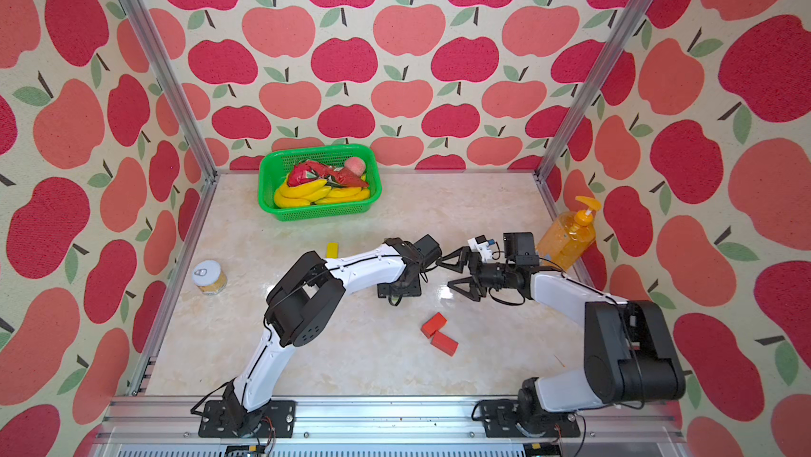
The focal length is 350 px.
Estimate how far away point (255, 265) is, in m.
1.008
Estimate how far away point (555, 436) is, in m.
0.731
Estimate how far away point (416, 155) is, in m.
1.232
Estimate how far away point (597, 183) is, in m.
0.991
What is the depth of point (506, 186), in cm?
119.6
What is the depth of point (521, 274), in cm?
70.1
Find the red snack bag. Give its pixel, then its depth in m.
(311, 171), 1.101 m
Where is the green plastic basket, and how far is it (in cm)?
(276, 163), 115.3 cm
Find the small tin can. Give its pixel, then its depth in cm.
(208, 275), 91.8 cm
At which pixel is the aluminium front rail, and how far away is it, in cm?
(627, 444), 77.7 cm
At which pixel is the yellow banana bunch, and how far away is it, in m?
(309, 193), 1.064 m
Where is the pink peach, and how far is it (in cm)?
(357, 164), 115.6 cm
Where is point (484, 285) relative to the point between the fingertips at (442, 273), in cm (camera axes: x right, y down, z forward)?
7.9, 1.2, -7.5
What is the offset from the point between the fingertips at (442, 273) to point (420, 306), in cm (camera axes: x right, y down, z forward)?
-4.9, 9.4, 3.7
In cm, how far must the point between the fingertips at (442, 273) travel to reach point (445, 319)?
11.6
